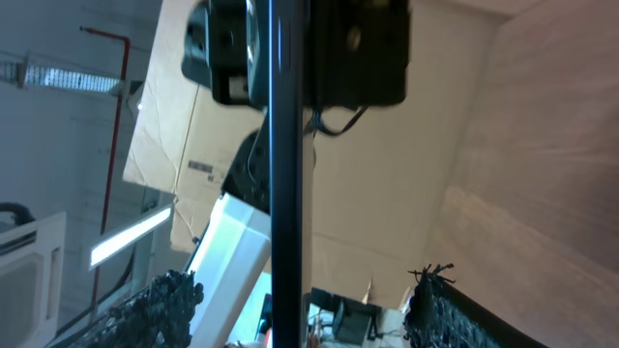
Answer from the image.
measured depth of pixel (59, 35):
245 centimetres.
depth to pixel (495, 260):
51 centimetres.
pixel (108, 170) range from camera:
324 centimetres.
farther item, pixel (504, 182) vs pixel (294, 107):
Pixel (504, 182).
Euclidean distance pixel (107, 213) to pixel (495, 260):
376 centimetres.
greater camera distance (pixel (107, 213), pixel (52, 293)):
Pixel (107, 213).
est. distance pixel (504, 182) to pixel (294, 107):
58 centimetres.
